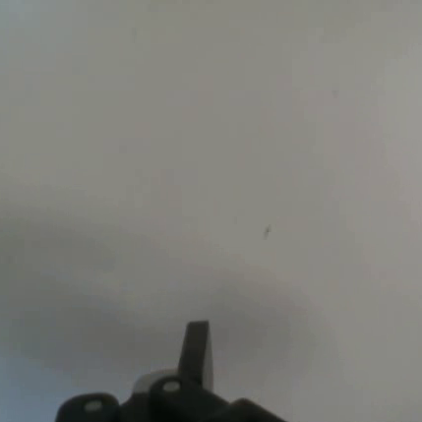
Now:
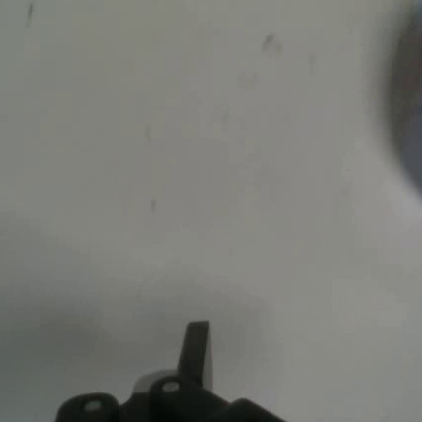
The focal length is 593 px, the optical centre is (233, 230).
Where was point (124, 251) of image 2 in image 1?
[315, 45]
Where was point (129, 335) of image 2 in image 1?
[322, 137]
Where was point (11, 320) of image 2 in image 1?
[202, 124]
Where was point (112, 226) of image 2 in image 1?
[302, 18]
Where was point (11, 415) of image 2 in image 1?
[206, 222]
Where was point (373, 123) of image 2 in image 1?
out of view
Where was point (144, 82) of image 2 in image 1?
out of view
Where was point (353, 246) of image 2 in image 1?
out of view
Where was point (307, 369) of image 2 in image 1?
out of view
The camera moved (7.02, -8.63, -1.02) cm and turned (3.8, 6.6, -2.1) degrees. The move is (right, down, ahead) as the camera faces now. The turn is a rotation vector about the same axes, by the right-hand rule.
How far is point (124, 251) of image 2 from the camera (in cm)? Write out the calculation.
Same point in image 1: (315, 45)
Lens distortion: small
Without the rotation = (315, 45) rotated by (-3.8, -6.6, 2.1) degrees = (251, 91)
Shift in y = 91 - 251 = -160 px
Pixels from centre = 91 - 230 = -139 px
Depth = (focal length × move down - pixels from centre × move ahead) / shift = (593 × (-8.63) - (-139) × (-1.02)) / (-160) = (-5117.59 - 141.78) / (-160) = -5259.37 / (-160) = 32.9 cm
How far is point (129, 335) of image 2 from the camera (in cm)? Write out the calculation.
Same point in image 1: (322, 137)
Lens distortion: small
Without the rotation = (322, 137) rotated by (-3.8, -6.6, 2.1) degrees = (255, 180)
Shift in y = 180 - 335 = -155 px
Pixels from centre = 180 - 230 = -50 px
Depth = (focal length × move down - pixels from centre × move ahead) / shift = (593 × (-8.63) - (-50) × (-1.02)) / (-155) = (-5117.59 - 51) / (-155) = -5168.59 / (-155) = 33.3 cm
